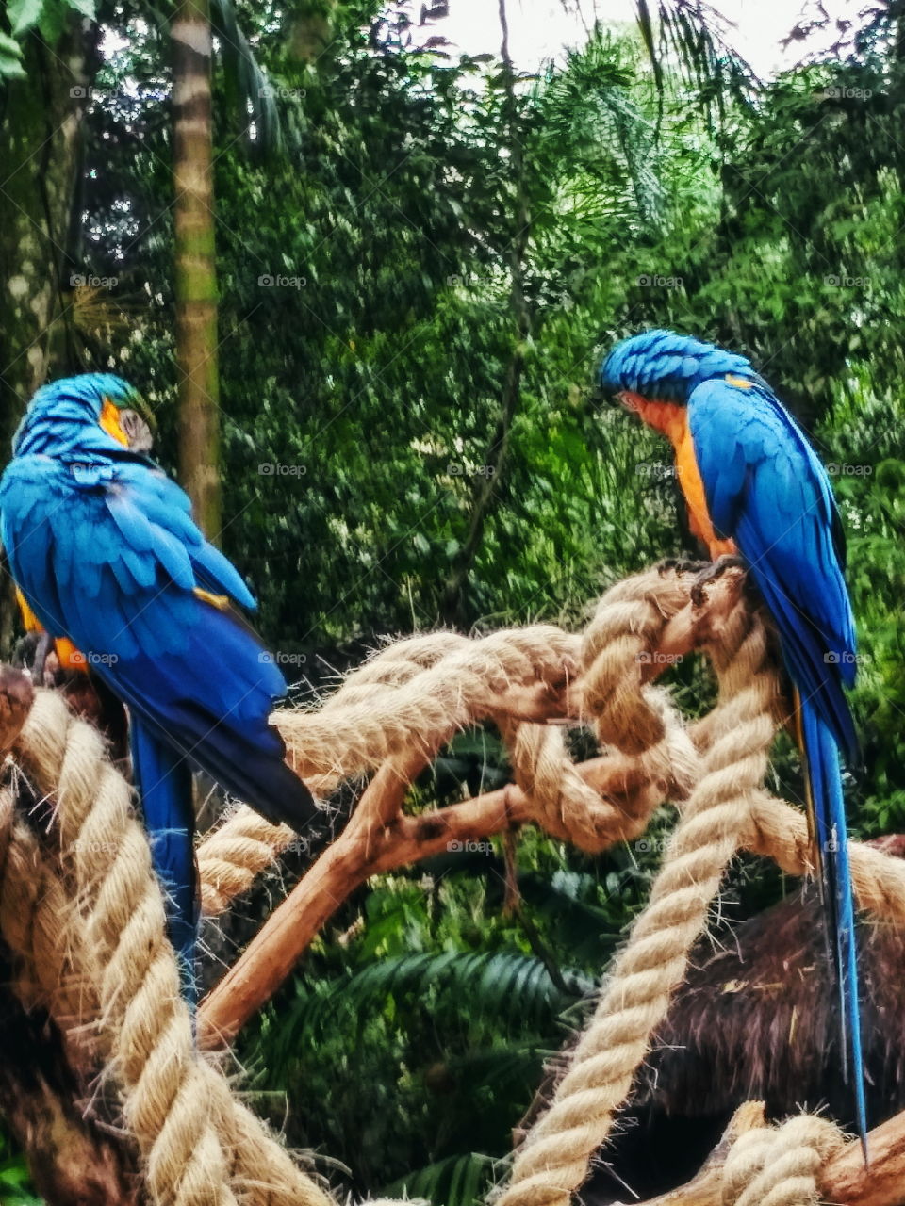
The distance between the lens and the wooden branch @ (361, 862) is 1.92 meters.
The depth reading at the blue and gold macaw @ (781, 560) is 1.74 meters.
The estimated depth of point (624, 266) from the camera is 2.75 meters.
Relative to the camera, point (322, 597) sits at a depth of 2.76 meters.
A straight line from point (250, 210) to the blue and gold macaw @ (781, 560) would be 1.33 meters long.
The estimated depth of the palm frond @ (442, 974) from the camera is 2.71 meters.
